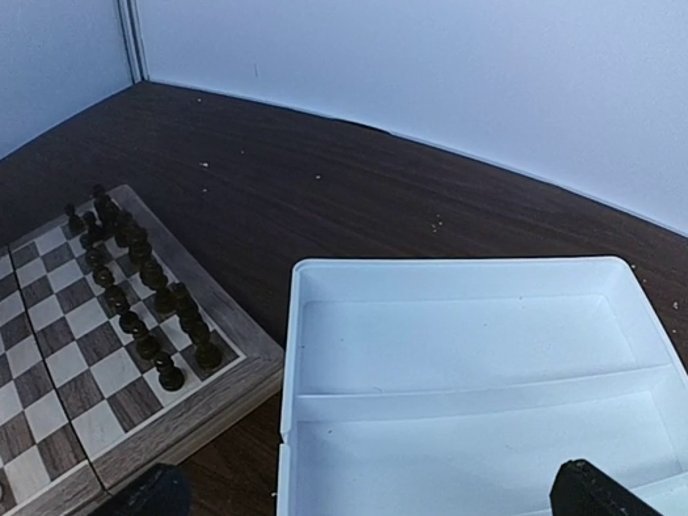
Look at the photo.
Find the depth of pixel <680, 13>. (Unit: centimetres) 30.6
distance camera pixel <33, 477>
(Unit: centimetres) 20.1
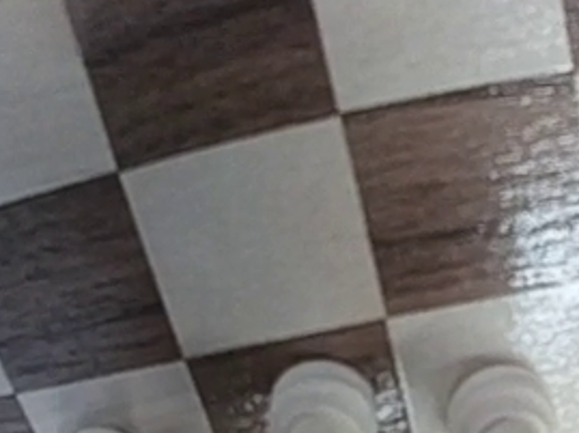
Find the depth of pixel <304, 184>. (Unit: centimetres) 9.6
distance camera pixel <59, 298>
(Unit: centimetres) 10.4
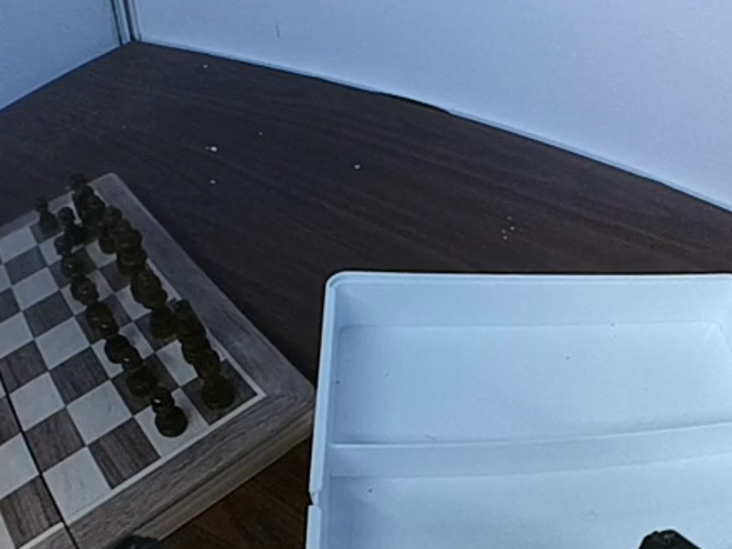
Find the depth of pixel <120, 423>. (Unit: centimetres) 26.5
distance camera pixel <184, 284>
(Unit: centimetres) 34.0
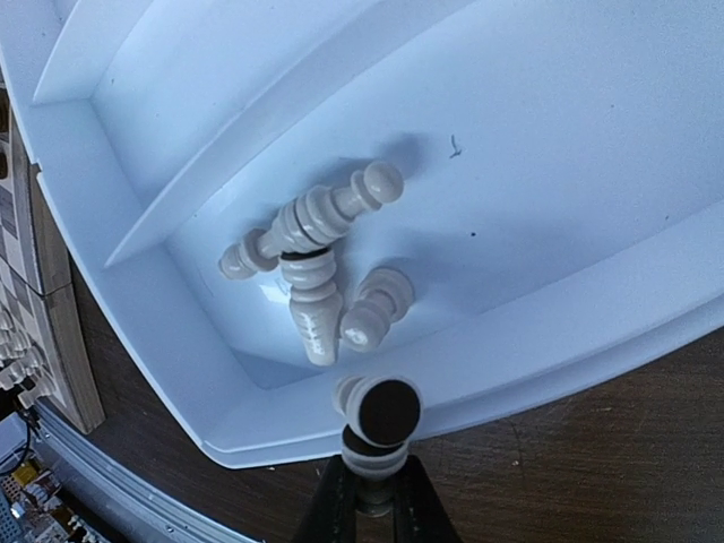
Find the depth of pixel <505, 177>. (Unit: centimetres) 9.4
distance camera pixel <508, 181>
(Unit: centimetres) 9.4
